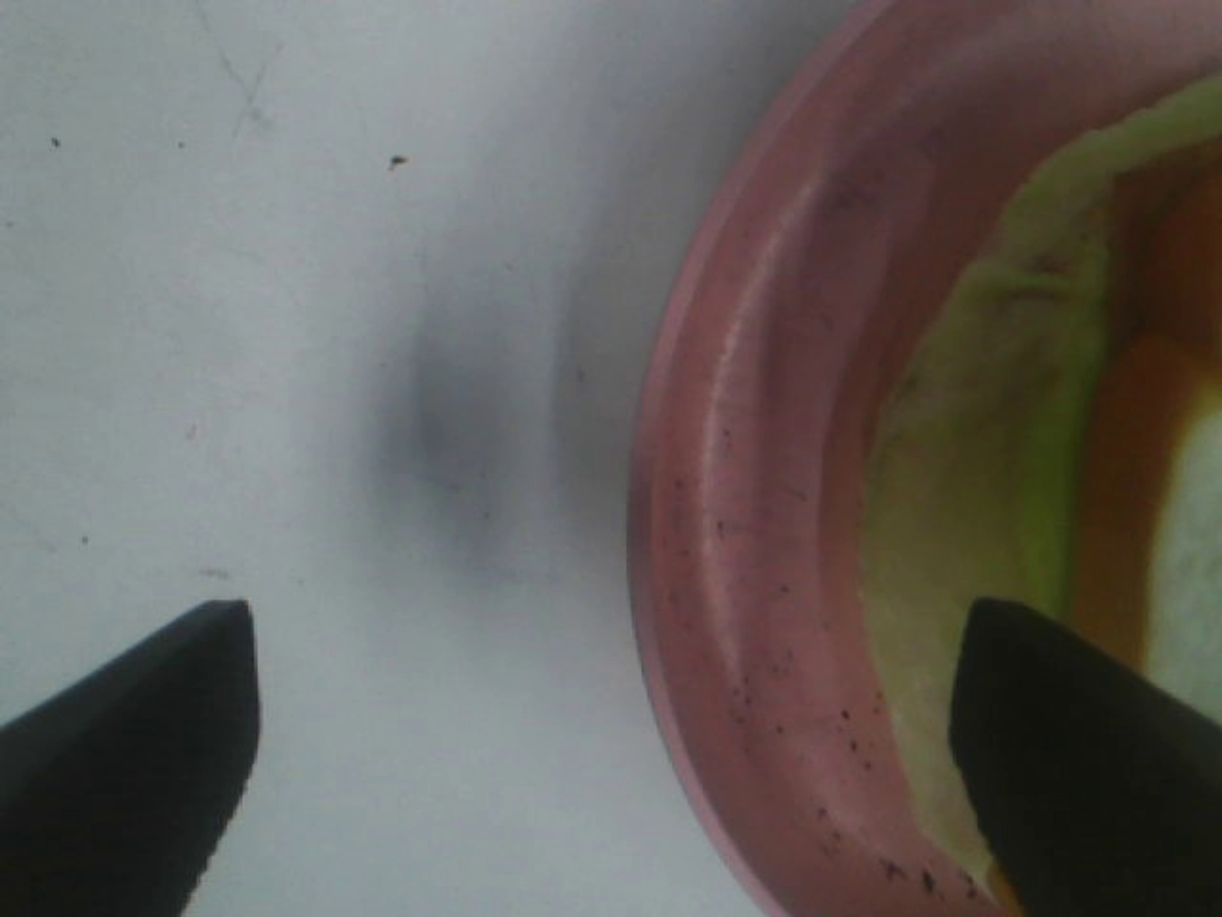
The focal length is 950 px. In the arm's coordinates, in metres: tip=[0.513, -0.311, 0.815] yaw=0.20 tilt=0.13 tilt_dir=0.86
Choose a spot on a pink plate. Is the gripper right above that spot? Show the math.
Pink plate: at (881, 170)
Spot straight below the gripper: (569, 495)
Offset right in the picture ≈ 0.050 m
Offset up in the picture ≈ 0.060 m
Picture right, in the arm's axes = (cos(yaw), sin(yaw)) = (cos(0.20), sin(0.20)) = (0.980, 0.199)
Picture up, in the arm's axes = (-sin(yaw), cos(yaw)) = (-0.199, 0.980)
Move = offset right × picture right + offset up × picture up = 0.050 × (0.980, 0.199) + 0.060 × (-0.199, 0.980) = (0.037, 0.069) m
Target = tip + move = (0.513, -0.311) + (0.037, 0.069) = (0.550, -0.242) m
Distance to move = √(0.037² + 0.069²) = 0.078 m
Lined up (within 0.02 m)? 0.078 ≥ 0.02, so no
